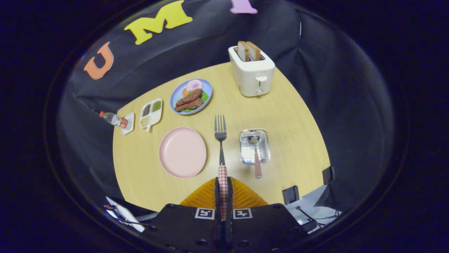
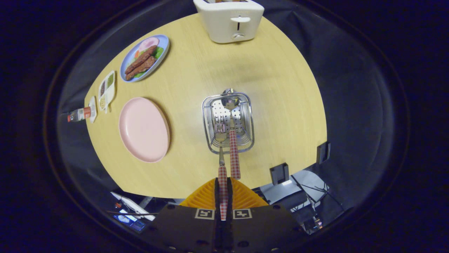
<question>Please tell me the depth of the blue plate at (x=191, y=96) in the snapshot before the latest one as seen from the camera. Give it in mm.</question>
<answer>Roughly 431 mm</answer>
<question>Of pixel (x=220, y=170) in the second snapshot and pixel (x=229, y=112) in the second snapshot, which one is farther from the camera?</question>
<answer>Pixel (x=229, y=112) in the second snapshot</answer>
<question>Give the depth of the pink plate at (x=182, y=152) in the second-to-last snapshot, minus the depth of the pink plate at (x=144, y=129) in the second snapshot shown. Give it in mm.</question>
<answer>120 mm</answer>
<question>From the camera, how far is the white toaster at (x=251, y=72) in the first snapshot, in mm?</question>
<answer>Roughly 299 mm</answer>
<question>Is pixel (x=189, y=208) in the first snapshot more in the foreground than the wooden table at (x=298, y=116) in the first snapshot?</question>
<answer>Yes</answer>
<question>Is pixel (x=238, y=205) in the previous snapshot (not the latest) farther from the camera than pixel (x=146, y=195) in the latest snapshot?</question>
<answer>No</answer>
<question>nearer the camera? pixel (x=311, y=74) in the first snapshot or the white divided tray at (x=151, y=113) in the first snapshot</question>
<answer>The white divided tray at (x=151, y=113) in the first snapshot</answer>
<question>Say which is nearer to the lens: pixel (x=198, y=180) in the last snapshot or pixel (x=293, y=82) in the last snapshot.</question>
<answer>Pixel (x=293, y=82) in the last snapshot</answer>
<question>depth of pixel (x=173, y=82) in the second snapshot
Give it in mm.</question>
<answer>Roughly 248 mm</answer>
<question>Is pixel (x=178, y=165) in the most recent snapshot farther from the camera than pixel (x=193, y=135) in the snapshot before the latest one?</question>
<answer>No</answer>
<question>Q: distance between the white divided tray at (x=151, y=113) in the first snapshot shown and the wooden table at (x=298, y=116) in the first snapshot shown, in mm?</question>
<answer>Roughly 662 mm</answer>
